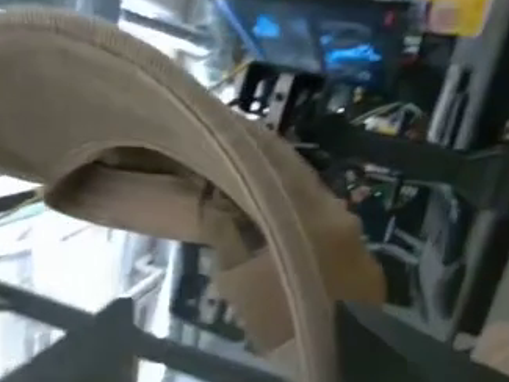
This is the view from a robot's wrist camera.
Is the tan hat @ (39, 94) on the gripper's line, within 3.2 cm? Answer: no
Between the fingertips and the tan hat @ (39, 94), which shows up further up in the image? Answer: the tan hat @ (39, 94)
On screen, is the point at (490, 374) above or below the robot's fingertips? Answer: below
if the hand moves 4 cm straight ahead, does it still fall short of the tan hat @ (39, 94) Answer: yes
